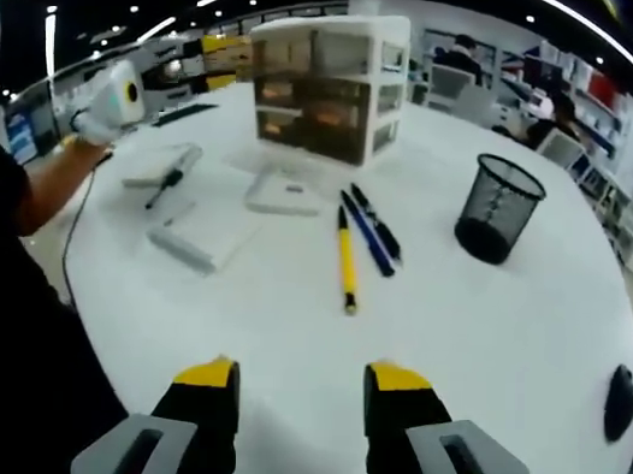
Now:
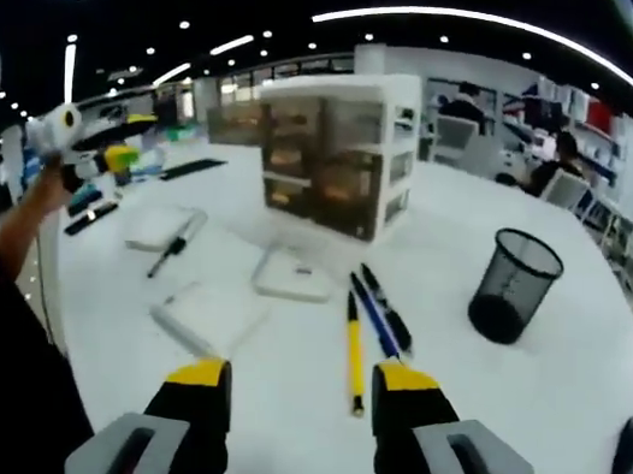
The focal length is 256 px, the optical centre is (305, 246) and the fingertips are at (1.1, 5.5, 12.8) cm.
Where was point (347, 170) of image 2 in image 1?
[336, 100]
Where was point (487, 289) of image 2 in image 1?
[472, 210]
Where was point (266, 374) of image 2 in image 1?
[261, 278]
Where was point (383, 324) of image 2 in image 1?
[372, 234]
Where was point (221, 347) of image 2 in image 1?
[218, 256]
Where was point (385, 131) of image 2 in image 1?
[373, 63]
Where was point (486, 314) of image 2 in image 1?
[472, 236]
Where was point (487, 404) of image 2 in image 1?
[474, 321]
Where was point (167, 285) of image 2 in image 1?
[165, 212]
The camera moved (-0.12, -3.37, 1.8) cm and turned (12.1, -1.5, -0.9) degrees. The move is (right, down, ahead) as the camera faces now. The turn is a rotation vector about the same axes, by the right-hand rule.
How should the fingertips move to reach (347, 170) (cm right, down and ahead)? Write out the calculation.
Same point in image 1: (336, 100)
Lens distortion: too large to triangulate
Depth by eye ≈ 33.5 cm
Right of the camera ≈ 5.6 cm
Down from the camera ≈ -10.4 cm
From the fingertips = (right, down, depth) − fingertips = (5.6, -10.4, 33.5) − (1.1, 5.5, 12.8) = (4.5, -15.9, 20.7) cm
Between the fingers? no
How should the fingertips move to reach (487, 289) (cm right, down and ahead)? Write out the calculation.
Same point in image 1: (472, 210)
Lens distortion: too large to triangulate
Depth by eye ≈ 21.1 cm
Right of the camera ≈ 18.7 cm
Down from the camera ≈ 4.4 cm
From the fingertips = (right, down, depth) − fingertips = (18.7, 4.4, 21.1) − (1.1, 5.5, 12.8) = (17.6, -1.1, 8.3) cm
Between the fingers? no
